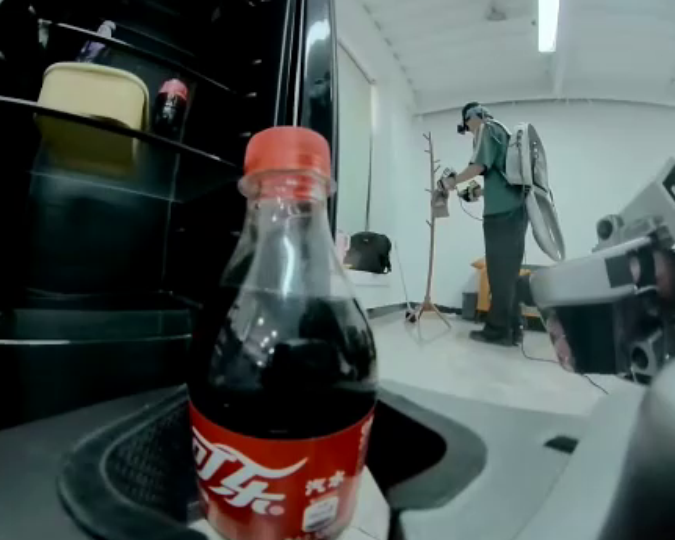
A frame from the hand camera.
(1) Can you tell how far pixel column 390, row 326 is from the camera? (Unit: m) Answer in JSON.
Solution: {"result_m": 1.81}
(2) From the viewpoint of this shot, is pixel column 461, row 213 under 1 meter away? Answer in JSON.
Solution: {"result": false}
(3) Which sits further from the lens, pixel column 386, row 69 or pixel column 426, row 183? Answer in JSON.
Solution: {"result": "pixel column 426, row 183"}
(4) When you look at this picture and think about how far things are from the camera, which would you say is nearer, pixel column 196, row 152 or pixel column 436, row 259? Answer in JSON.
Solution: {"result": "pixel column 196, row 152"}
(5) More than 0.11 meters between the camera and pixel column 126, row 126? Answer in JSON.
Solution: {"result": true}
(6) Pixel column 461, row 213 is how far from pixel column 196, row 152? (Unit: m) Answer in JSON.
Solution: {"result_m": 3.27}
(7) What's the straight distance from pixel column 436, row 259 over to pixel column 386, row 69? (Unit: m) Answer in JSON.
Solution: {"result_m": 2.34}
